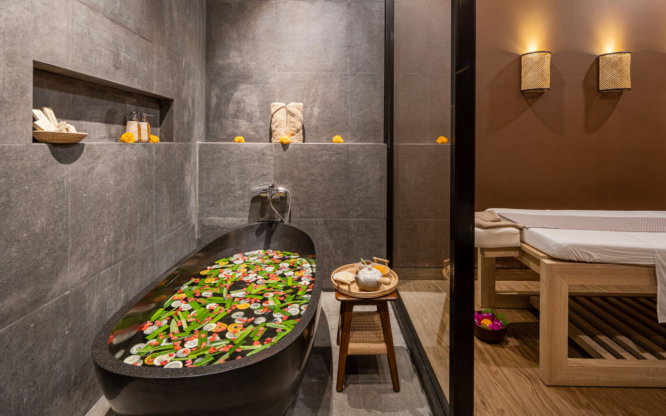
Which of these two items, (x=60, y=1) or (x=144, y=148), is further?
(x=144, y=148)

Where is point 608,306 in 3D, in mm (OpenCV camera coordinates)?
(2167, 778, 2513)

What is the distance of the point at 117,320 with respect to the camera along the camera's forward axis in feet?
4.35

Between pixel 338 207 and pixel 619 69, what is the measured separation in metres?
2.65

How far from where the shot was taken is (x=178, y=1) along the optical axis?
2.68 m

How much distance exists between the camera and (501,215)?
100 inches

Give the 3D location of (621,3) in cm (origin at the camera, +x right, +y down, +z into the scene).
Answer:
(233, -166, 259)

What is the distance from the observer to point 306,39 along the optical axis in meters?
3.44

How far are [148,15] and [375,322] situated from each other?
8.67 feet

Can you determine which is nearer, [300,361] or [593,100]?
[300,361]

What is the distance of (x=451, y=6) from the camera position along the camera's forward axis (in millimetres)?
1379

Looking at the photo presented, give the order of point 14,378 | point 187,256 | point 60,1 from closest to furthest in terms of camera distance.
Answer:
point 14,378 → point 60,1 → point 187,256

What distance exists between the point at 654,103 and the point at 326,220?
9.52 ft

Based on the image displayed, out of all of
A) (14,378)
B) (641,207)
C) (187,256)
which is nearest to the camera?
(14,378)

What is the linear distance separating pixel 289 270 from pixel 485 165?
229 cm

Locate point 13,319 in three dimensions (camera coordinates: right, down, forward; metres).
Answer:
(-1.19, 0.42, 1.15)

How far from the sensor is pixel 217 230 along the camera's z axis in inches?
128

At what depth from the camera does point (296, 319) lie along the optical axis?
1.65 m

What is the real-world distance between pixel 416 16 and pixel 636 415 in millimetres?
2549

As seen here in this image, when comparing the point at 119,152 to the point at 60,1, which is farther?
the point at 119,152

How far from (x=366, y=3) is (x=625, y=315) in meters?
3.65

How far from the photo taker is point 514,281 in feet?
10.0

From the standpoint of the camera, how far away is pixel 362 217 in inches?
129
